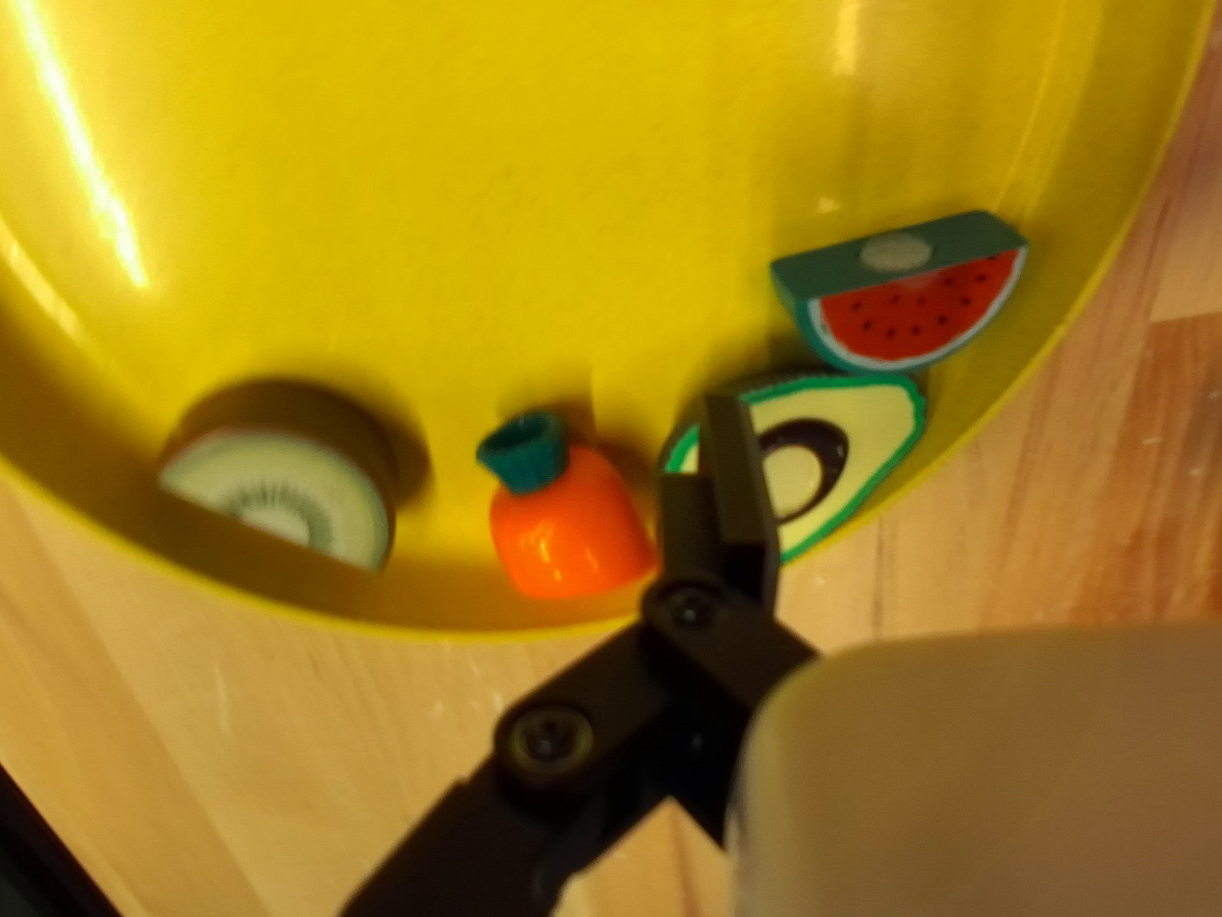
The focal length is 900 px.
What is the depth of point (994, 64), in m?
0.19
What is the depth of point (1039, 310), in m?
0.20
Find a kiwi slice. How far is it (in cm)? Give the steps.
Position in the image: (276, 490)
Edges: (184, 419), (387, 495)
Size in pixels = √((387 - 184)² + (495 - 419)²) = 217 px
Actual size ≈ 4.5 cm
Depth = focal length × actual size / size in pixels = 900 × 4.5 / 217 = 18.7 cm
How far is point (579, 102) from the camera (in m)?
0.18
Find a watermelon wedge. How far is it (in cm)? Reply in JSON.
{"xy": [917, 306], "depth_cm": 19.3}
